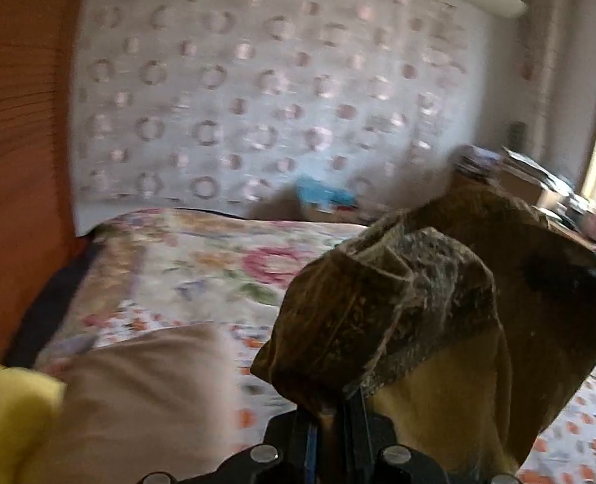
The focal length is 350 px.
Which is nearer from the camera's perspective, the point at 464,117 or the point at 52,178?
the point at 52,178

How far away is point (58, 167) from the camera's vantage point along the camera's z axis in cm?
84.3

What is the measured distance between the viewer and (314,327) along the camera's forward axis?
0.10 m

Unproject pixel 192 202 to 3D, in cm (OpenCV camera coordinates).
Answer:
(-59.7, -23.5, 191.9)

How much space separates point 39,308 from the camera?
67.6cm

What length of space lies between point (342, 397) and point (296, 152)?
1.93m

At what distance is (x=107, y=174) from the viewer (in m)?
1.73

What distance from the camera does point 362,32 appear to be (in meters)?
1.68

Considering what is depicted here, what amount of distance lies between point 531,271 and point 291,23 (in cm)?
187.5

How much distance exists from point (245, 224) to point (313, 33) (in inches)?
45.57

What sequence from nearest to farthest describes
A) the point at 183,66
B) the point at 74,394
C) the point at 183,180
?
the point at 74,394, the point at 183,66, the point at 183,180

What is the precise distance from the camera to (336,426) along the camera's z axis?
0.09 metres

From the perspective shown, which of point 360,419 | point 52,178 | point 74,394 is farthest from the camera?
point 52,178

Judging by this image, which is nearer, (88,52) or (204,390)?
(204,390)

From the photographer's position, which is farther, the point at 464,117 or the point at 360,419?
the point at 464,117

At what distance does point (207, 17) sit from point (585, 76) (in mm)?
2131

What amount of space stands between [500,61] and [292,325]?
2.54 metres

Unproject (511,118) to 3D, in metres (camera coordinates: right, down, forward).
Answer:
(1.430, -0.937, 2.009)

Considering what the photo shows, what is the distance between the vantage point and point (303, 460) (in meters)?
0.07

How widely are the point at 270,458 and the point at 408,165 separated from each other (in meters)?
2.17

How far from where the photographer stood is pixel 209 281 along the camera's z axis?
0.92 meters

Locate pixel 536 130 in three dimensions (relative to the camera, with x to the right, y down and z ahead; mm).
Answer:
(1420, -764, 1720)

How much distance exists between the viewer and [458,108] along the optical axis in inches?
76.92
